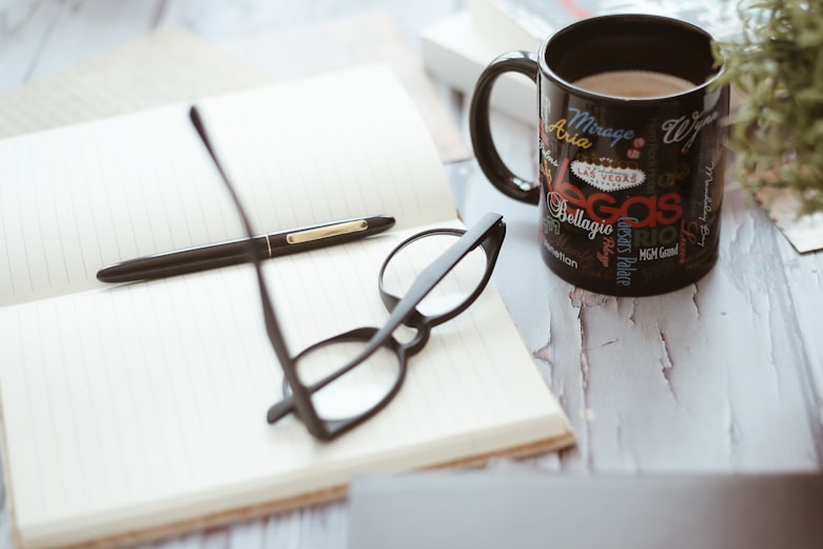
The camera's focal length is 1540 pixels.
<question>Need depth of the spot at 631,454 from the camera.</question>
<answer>approximately 0.62 m</answer>
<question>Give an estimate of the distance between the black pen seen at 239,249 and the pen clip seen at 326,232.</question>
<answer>approximately 0.04 m</answer>
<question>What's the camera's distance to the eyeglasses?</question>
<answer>approximately 0.65 m</answer>
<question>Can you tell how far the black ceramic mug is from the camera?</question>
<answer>approximately 0.64 m</answer>
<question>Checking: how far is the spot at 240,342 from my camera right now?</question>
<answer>approximately 0.66 m</answer>
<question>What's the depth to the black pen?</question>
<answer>approximately 0.70 m</answer>
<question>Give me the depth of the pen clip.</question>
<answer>approximately 0.71 m</answer>
